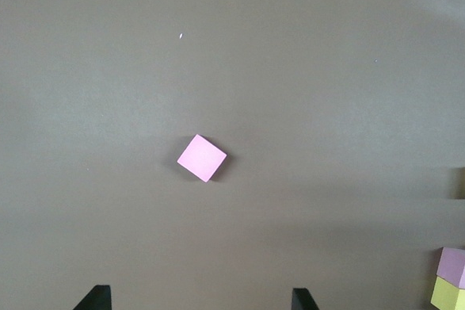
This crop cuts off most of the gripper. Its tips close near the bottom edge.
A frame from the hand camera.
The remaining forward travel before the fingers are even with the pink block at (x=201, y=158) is 15 inches.
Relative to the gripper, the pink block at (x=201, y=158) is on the left.
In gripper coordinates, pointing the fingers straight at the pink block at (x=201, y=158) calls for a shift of 1 inch to the left and 3 inches up.
